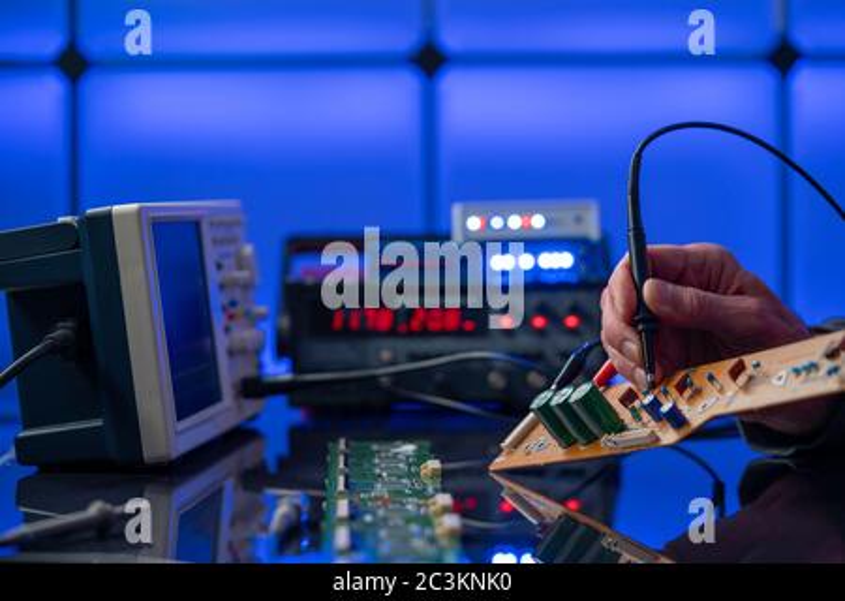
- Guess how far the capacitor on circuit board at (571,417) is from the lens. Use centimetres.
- Estimated at 83.5 centimetres.
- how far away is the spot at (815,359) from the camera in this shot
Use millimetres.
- Roughly 729 millimetres.
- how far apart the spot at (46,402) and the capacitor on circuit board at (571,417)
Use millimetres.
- I'd say 306 millimetres.
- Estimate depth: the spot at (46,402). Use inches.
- 36.5 inches.
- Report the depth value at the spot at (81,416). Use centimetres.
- 91.4 centimetres from the camera.
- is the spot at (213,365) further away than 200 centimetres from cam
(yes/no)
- No.
